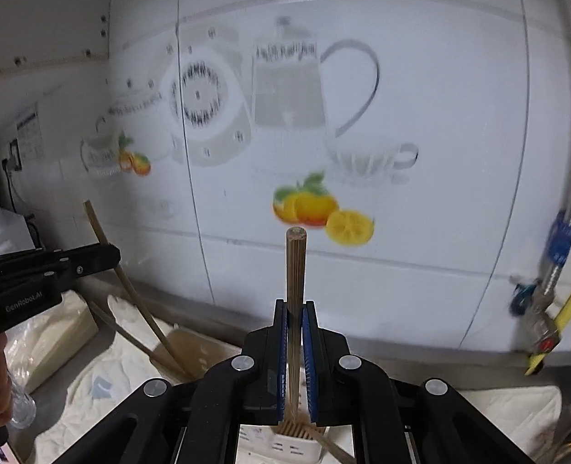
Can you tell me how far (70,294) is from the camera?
17.90 inches

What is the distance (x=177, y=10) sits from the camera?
0.689 feet

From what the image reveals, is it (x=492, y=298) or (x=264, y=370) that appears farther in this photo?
(x=492, y=298)

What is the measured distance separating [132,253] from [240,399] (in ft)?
1.33

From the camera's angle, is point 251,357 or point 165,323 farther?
point 165,323

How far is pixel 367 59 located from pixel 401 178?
0.344ft

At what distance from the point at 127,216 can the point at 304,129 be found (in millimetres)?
288

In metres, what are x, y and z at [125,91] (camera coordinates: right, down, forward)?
(-0.196, -0.173, 0.273)

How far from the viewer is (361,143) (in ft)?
0.73

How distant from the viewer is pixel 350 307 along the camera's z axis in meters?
0.30

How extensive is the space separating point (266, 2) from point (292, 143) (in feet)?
0.45

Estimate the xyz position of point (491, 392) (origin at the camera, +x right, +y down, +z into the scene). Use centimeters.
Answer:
(26.7, 20.7, 24.6)

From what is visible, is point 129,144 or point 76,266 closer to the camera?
point 76,266

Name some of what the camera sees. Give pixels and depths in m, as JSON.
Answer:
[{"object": "white slotted utensil holder", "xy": [286, 446], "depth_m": 0.225}]

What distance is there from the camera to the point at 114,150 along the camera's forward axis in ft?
1.05

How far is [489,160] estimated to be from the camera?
7.30 inches

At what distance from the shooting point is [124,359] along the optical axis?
1.264 ft

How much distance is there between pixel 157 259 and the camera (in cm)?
38.0
